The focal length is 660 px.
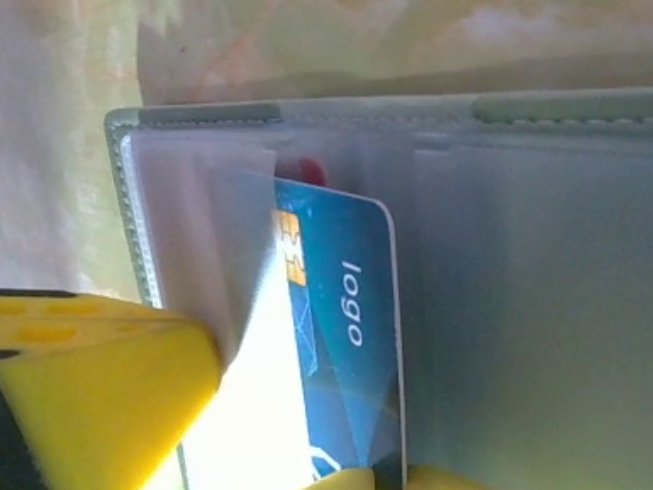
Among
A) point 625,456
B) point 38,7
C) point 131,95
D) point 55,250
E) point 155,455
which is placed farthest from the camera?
point 55,250

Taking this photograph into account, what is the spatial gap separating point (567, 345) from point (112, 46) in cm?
12.4

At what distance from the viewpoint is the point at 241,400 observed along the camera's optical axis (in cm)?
13.7

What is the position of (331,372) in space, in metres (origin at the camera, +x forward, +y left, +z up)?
(0.104, -0.001, -0.020)

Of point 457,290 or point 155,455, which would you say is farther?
point 155,455

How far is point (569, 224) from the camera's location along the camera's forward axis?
0.077 m

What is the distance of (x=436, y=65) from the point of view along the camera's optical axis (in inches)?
3.49

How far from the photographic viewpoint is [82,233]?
20.4 centimetres

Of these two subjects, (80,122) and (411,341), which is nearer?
(411,341)

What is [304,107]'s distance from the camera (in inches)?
4.38

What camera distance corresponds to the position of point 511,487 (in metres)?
0.095

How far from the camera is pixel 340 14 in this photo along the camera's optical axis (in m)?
0.100

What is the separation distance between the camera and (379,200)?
8.9 cm

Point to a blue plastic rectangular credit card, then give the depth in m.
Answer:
[338,343], 0.101 m

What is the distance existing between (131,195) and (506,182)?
0.317 ft

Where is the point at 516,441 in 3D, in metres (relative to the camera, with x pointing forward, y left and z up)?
(0.091, -0.027, -0.028)

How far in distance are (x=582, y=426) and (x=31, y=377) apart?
82 mm

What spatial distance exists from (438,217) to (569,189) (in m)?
0.020
